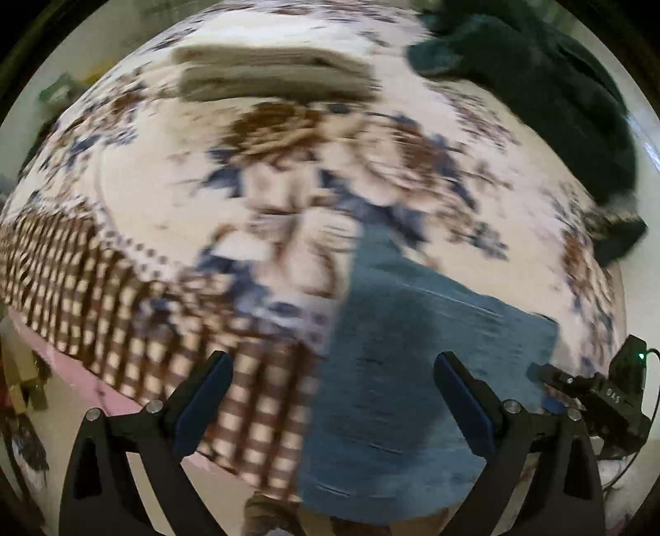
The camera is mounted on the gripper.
Q1. If you stretched a string from the spot at pixel (532,195) straight to the bedspread @ (288,173), how long would it be? No need to be exact. Don't use digits.
A1. forty-four centimetres

Q2. Would you say the spot at pixel (324,257) or the spot at pixel (482,219) is farther from the camera?
A2. the spot at pixel (482,219)

Q3. The spot at pixel (259,94) is how far from the camera? No need to be exact. Don't use digits.
A3. thirty-one centimetres

Q4. How far apart, point to point, are the spot at pixel (293,251) and the folded beige garment @ (272,74)? No need to be exact. Don't use digits.
A4. twenty-eight centimetres

